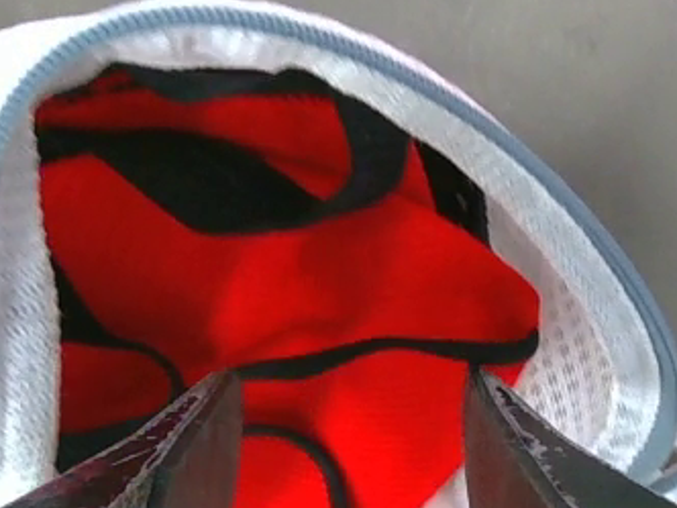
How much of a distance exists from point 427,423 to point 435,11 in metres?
0.125

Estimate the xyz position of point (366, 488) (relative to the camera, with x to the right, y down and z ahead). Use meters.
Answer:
(0.008, 0.064, 0.215)

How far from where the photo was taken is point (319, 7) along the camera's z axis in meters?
0.266

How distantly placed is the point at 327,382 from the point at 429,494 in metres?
0.040

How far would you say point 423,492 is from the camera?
21.1 cm

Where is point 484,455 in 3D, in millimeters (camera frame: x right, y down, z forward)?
(22, 31, 120)

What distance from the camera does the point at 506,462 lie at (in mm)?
104

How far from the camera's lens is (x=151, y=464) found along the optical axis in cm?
9.7

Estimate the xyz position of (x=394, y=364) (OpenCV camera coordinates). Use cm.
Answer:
(1.5, 2.9, 20.9)

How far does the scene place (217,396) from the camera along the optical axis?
0.418ft

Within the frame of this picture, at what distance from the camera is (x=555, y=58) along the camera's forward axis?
0.752ft

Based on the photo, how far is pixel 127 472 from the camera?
95mm

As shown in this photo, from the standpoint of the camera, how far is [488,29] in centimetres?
23.9

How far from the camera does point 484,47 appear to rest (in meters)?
0.239

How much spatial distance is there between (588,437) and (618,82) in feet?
0.340
